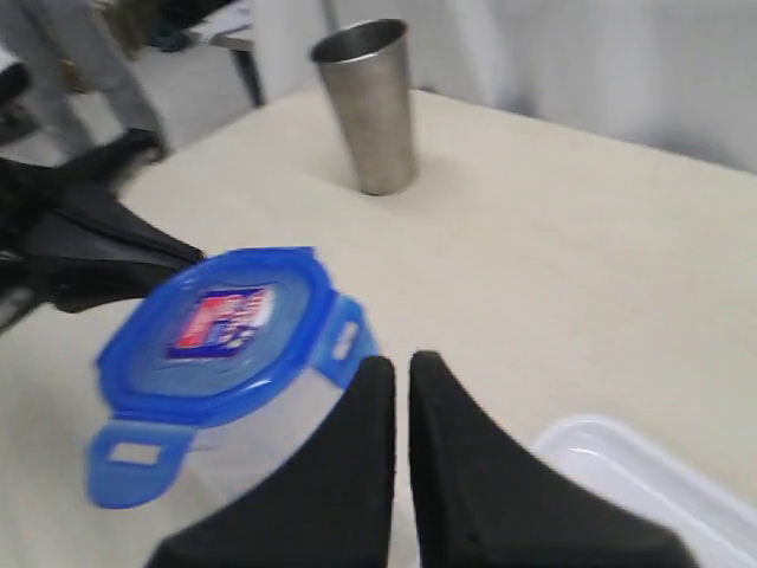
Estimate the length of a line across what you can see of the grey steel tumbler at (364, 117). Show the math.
Physical span ≈ 15.9 cm
Opposite edges: (357, 23), (371, 195)
Span in pixels = sqrt((371 - 357)^2 + (195 - 23)^2) = 173 px
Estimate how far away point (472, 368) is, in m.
0.39
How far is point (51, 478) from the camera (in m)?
0.41
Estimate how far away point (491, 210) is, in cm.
52.1
